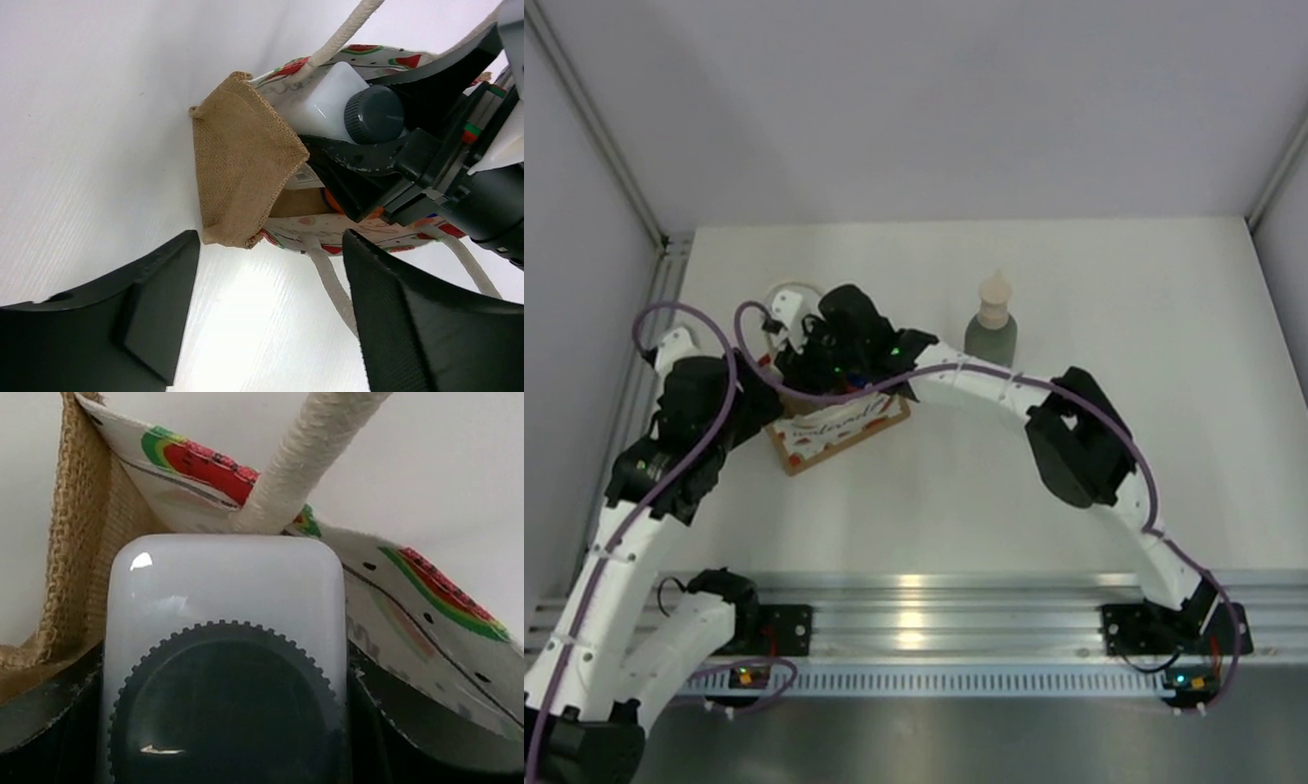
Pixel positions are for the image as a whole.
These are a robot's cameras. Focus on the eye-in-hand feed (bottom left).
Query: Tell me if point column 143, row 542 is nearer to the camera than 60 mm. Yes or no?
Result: No
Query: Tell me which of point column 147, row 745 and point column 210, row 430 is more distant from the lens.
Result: My answer is point column 210, row 430.
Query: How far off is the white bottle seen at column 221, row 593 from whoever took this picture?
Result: The white bottle seen at column 221, row 593 sits about 102 mm away.
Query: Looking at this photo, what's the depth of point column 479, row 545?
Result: It's roughly 283 mm from the lens.
